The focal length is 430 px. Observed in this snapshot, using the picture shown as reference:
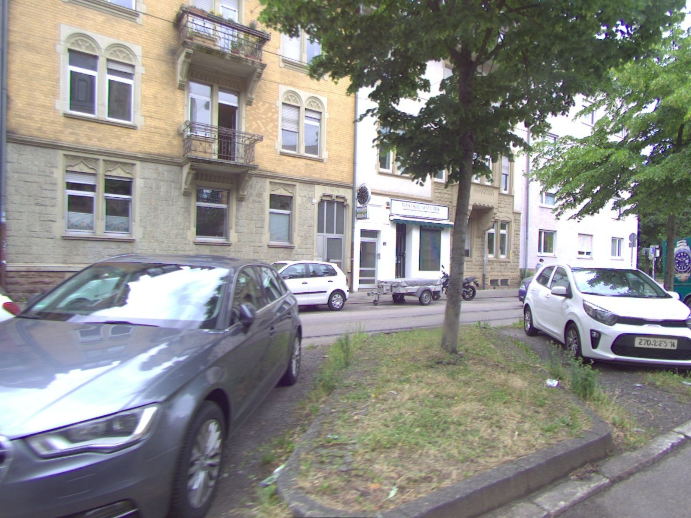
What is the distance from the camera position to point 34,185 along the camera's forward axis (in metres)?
11.9

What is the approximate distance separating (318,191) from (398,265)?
567 centimetres

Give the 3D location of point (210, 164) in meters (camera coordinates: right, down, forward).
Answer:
(-4.44, -3.01, 13.95)

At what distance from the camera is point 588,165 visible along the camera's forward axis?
10.8 metres

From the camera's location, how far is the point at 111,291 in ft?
13.0

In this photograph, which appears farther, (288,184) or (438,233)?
(438,233)

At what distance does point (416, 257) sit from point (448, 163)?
15.0m

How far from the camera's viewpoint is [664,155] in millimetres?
7838

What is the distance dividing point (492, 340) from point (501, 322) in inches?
135

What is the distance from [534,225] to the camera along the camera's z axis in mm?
25971

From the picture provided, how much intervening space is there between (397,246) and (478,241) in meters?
5.12

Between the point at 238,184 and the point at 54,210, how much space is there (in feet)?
18.3

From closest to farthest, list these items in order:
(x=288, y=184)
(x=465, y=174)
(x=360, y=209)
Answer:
(x=465, y=174) → (x=288, y=184) → (x=360, y=209)

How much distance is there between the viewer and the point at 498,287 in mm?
22972

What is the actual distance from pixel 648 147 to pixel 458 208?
7.37 metres

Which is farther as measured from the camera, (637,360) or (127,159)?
(127,159)

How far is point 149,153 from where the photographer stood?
1350 cm

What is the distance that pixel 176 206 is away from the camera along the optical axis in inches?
554

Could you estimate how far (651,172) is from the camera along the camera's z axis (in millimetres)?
7608

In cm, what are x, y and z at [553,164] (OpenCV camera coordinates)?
(559, -243, 1154)

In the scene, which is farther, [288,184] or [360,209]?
[360,209]

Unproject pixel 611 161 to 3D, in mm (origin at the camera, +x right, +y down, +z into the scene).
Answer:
(5719, -2008, 9271)

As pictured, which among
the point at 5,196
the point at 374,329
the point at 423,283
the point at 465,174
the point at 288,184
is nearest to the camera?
the point at 465,174
